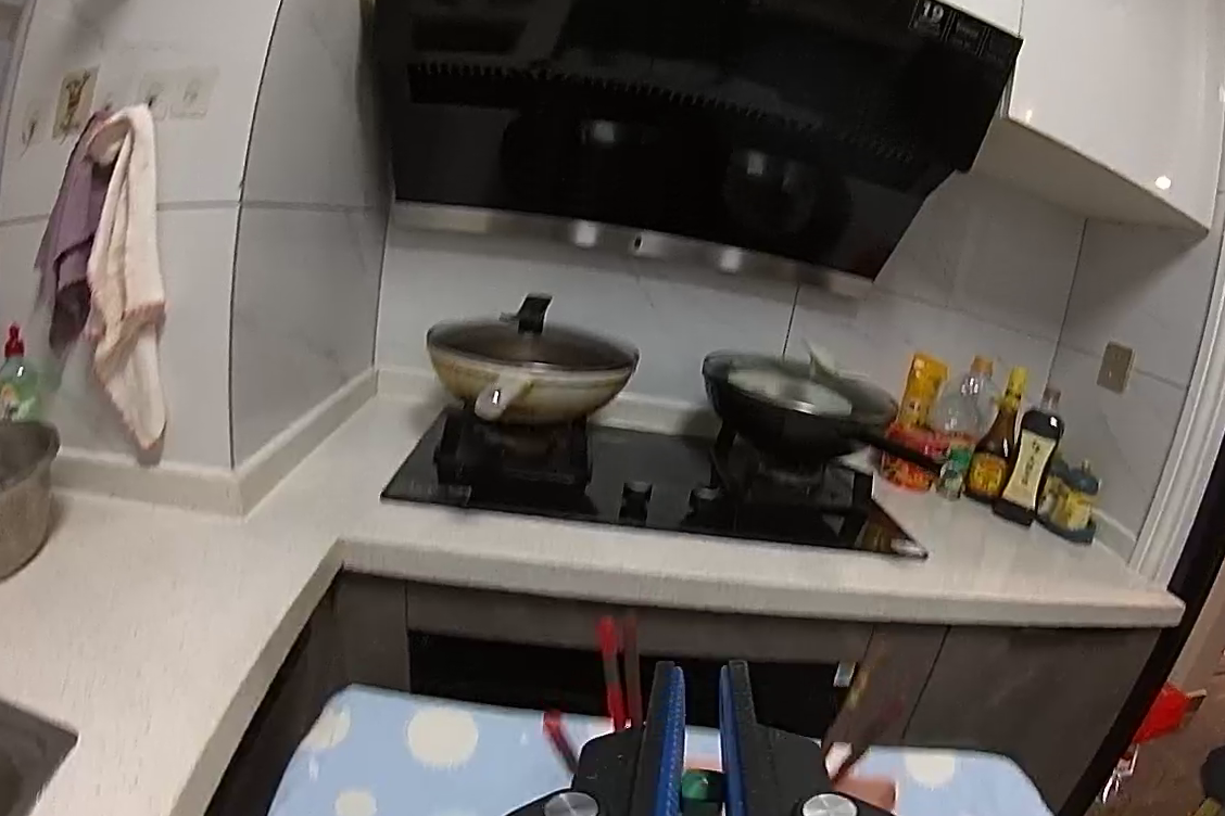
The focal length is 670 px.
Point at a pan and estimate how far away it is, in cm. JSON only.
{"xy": [798, 410], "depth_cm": 92.7}
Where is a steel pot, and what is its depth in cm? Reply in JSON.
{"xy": [484, 371], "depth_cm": 82.3}
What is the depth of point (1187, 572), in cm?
98.6
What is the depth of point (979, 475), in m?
1.24
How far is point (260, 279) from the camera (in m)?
0.61
